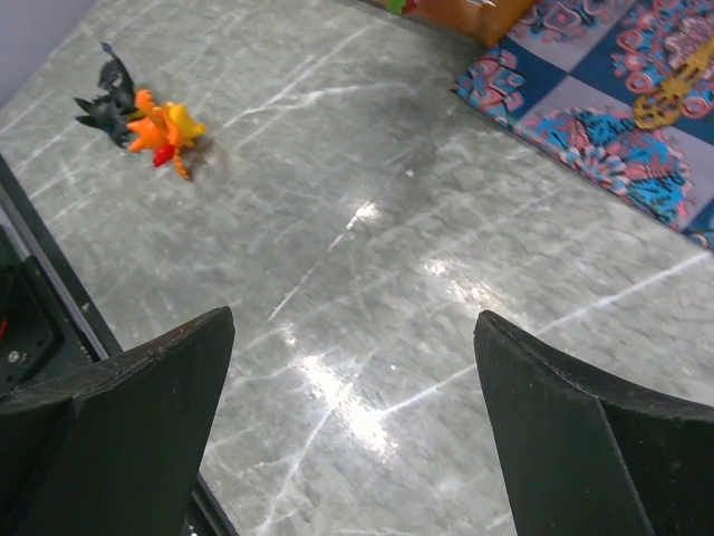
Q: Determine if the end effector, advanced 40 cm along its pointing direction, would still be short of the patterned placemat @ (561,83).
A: No
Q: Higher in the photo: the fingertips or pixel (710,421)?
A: The fingertips
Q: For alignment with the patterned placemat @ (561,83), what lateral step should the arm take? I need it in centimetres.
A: Right: 13.5 cm
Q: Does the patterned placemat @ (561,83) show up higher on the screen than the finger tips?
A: Yes
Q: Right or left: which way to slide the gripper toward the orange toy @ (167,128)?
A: Left
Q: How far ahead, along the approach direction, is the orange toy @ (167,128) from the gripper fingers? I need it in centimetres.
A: 24.0 cm
